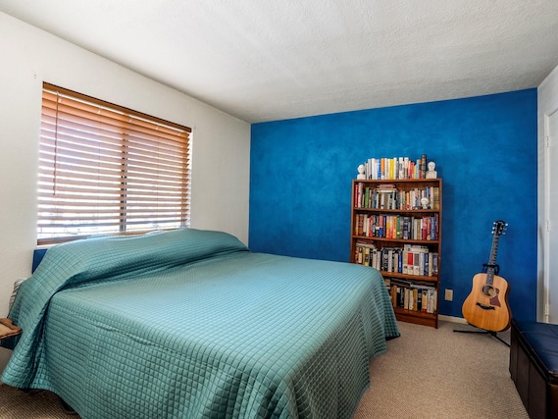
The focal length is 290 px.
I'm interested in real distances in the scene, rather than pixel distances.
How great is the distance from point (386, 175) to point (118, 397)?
9.63 feet

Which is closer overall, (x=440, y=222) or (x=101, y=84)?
(x=101, y=84)

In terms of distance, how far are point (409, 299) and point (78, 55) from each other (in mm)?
3689

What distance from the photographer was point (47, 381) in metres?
1.55

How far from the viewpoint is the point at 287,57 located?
228 centimetres

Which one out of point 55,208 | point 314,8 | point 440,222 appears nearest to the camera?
point 314,8

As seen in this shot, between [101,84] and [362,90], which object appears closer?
[101,84]

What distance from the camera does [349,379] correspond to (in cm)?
138

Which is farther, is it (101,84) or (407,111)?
(407,111)

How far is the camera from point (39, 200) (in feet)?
6.58

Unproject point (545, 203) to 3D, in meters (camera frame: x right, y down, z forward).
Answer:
(2.43, -0.05, 2.67)

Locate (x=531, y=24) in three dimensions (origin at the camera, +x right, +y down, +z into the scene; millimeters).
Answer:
(1577, -1160, 1832)

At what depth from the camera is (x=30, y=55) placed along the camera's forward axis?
194 cm

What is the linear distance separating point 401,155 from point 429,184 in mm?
445

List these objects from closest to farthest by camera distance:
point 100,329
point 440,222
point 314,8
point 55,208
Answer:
point 100,329 < point 314,8 < point 55,208 < point 440,222

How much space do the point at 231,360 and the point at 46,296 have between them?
126 centimetres

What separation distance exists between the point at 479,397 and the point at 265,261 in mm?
1752

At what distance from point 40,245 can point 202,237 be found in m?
1.14

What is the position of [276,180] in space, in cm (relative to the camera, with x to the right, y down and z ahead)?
(-4, -41, 405)

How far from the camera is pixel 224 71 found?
8.29 feet

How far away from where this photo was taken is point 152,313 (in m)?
1.34

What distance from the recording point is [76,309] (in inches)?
57.7

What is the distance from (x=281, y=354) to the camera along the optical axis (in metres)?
1.01
